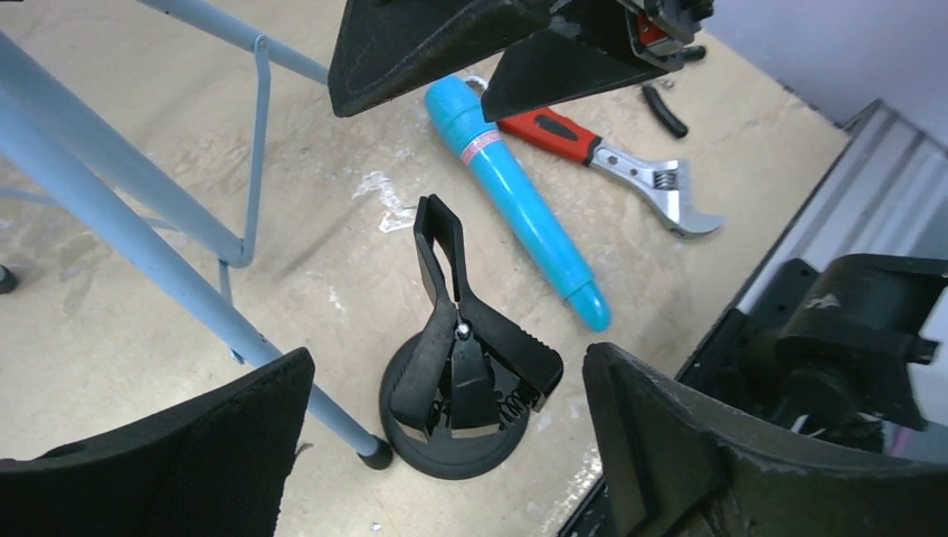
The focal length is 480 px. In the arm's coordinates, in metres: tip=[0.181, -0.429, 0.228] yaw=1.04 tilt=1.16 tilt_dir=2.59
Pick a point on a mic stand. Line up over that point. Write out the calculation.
Mic stand: pixel (458, 394)
Going straight down, the gripper lands at: (456, 354)
Error right in the image ≈ 0.000 m
Error up in the image ≈ -0.013 m
Image right, in the arm's axes = (cos(yaw), sin(yaw)) = (cos(1.04), sin(1.04)) = (0.506, 0.862)
Image up, in the arm's axes = (-sin(yaw), cos(yaw)) = (-0.862, 0.506)
Move = error right × image right + error up × image up = 0.000 × (0.506, 0.862) + (-0.013) × (-0.862, 0.506) = (0.011, -0.007) m
Goal = tip + move = (0.181, -0.429) + (0.011, -0.007) = (0.192, -0.436) m
Length of the move = √(0.011² + (-0.007)²) = 0.013 m
Lined up before the move (within 0.02 m)? 0.013 < 0.02, so yes
